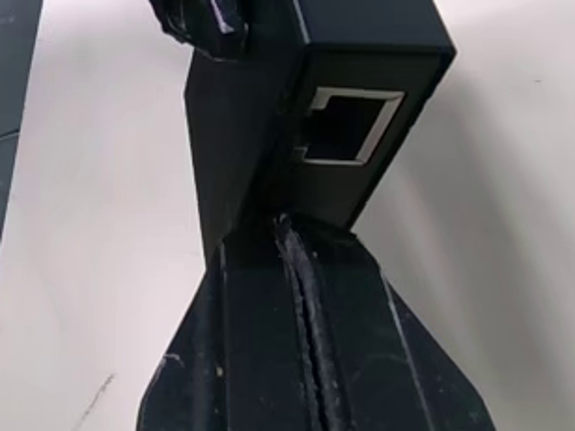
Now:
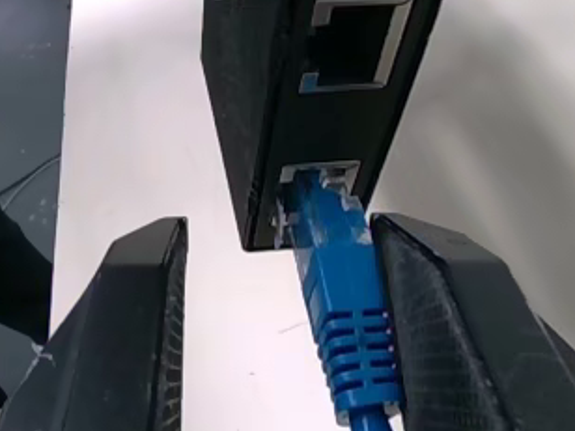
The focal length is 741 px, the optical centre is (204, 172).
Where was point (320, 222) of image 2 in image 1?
moved
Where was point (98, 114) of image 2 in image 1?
[60, 111]
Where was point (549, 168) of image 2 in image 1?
[490, 225]
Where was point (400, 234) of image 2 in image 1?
on the gripper
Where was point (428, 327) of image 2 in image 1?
on the gripper
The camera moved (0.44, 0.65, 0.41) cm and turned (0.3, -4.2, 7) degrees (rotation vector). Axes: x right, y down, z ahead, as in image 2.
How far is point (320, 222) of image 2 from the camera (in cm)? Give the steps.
In image 1: it moved, so can't triangulate
Depth ~ 10.3 cm
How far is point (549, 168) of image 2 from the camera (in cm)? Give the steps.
In image 1: (490, 225)
Lens distortion: small
Without the rotation = (490, 225) rotated by (-0.3, 4.2, -7) degrees = (559, 191)
Shift in y = 191 - 168 = 23 px
Pixels from centre = 191 - 172 = 19 px
Depth = (focal length * move down - pixels from centre * move ahead) / shift = (741 * 0.65 - 19 * 0.41) / 23 = (481.65 - 7.79) / 23 = 473.86 / 23 = 20.6 cm
